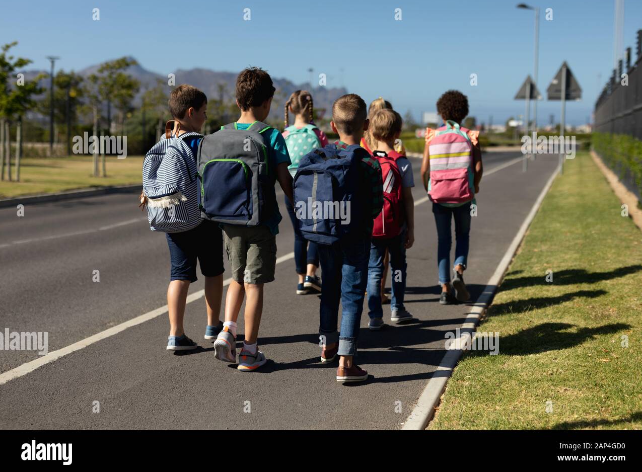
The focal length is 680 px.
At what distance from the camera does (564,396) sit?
13.1 feet

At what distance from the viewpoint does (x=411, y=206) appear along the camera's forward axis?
5419mm

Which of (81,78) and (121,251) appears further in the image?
(81,78)

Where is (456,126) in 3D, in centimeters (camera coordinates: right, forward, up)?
(127, 638, 103)

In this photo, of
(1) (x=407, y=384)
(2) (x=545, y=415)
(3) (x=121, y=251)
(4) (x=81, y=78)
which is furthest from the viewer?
(4) (x=81, y=78)

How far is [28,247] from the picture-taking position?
374 inches

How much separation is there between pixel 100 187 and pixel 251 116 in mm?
15182

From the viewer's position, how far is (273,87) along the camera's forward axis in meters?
4.55

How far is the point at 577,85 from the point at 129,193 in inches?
585

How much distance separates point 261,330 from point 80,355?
1.45 metres

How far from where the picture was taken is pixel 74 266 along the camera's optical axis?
818 cm

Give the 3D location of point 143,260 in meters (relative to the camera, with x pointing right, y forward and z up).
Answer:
(-2.28, 8.74, -0.31)

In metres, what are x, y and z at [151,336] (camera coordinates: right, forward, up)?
(-1.35, 5.40, -0.80)

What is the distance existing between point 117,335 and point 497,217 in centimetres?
956

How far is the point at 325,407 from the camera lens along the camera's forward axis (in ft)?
13.2

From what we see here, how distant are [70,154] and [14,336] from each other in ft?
113

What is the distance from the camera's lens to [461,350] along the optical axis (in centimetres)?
508

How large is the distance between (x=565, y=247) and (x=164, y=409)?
22.0 ft

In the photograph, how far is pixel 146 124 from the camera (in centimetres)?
4355

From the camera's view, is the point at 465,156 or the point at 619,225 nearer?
the point at 465,156

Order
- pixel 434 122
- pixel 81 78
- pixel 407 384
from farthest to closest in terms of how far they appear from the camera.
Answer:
pixel 434 122
pixel 81 78
pixel 407 384

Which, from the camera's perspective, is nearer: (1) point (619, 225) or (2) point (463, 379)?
(2) point (463, 379)
